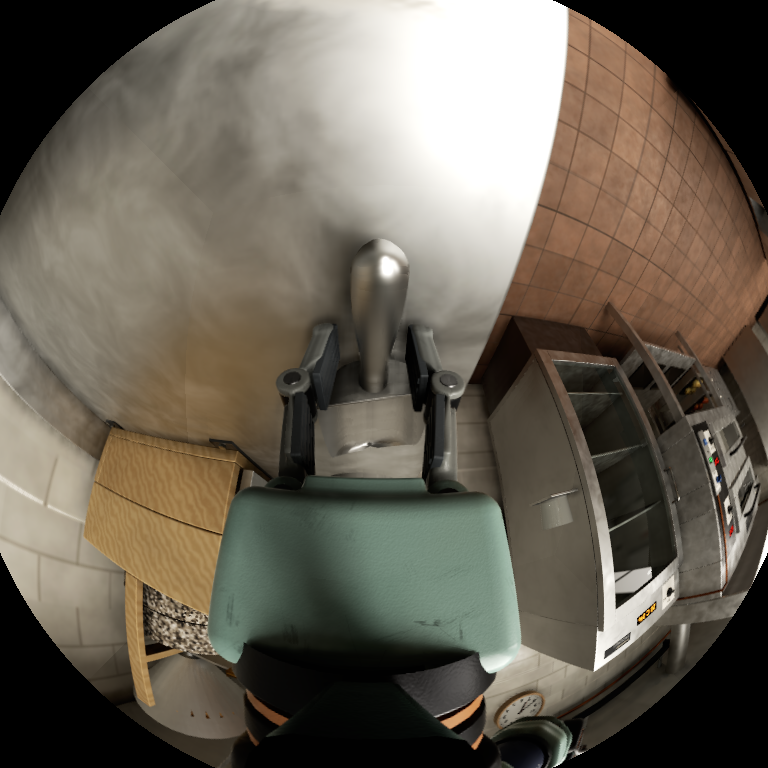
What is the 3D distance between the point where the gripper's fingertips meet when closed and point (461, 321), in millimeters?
56

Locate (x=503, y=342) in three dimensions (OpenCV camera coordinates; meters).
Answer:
(0.667, -0.231, 1.291)

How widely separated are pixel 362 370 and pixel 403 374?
3.2 centimetres

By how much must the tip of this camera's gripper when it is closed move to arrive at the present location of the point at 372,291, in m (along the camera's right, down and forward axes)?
(0.003, -0.017, -0.053)

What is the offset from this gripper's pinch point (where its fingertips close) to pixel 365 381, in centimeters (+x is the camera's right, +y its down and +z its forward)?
(-0.4, 1.4, 0.5)

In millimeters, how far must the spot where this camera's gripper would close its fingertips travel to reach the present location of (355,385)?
24

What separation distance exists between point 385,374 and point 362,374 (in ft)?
0.041

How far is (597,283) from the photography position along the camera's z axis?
944 millimetres

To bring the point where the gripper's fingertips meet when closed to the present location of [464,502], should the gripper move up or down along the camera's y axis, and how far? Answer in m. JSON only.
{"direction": "down", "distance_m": 0.043}

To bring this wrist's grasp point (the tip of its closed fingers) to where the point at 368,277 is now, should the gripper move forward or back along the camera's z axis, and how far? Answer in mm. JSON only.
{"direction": "back", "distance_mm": 57}

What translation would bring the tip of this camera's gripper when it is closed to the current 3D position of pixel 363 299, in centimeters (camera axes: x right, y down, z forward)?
(-0.1, -1.5, -4.8)

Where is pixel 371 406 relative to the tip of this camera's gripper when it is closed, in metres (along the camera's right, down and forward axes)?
(-0.004, 0.034, 0.072)

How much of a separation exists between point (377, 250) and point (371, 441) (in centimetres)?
21.8

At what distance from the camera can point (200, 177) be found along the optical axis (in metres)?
0.064

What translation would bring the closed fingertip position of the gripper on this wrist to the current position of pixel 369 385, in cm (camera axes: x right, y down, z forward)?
(-0.2, 1.6, 0.6)

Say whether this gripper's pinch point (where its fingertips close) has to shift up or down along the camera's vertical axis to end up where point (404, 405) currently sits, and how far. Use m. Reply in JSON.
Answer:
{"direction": "down", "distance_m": 0.032}

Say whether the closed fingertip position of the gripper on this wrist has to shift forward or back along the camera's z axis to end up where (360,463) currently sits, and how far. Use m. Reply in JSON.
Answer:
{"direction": "forward", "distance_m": 0.195}

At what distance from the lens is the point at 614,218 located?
2.091ft

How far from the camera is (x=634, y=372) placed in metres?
1.025

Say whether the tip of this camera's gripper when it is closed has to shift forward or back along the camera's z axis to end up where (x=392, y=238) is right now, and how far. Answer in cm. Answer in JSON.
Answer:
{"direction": "back", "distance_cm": 3.5}
